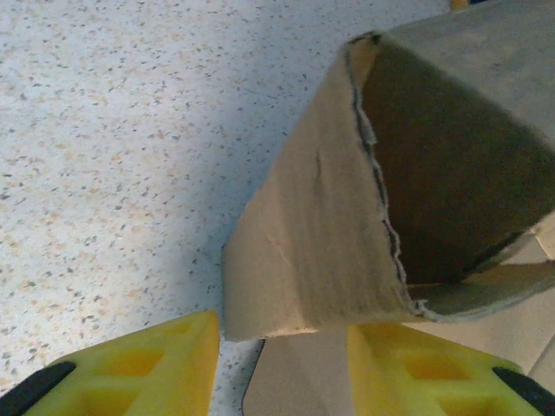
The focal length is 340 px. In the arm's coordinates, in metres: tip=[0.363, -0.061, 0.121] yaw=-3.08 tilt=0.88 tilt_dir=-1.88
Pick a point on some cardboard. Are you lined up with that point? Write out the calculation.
Cardboard: pixel (362, 217)
Spot straight below the gripper: (282, 331)
Gap right in the image ≈ 0.000 m
Gap up in the image ≈ 0.022 m
Image right, in the arm's axes = (cos(yaw), sin(yaw)) = (cos(-3.08), sin(-3.08)) = (-0.998, -0.062)
Image up, in the arm's axes = (-sin(yaw), cos(yaw)) = (0.062, -0.998)
Move = gap right · image right + gap up · image up = 0.000 · (-0.998, -0.062) + 0.022 · (0.062, -0.998) = (0.001, -0.022) m
Target = tip + move = (0.363, -0.061) + (0.001, -0.022) = (0.364, -0.083) m
Distance to move = √(0.001² + (-0.022)²) = 0.022 m
Lined up (within 0.02 m)? 0.022 ≥ 0.02, so no
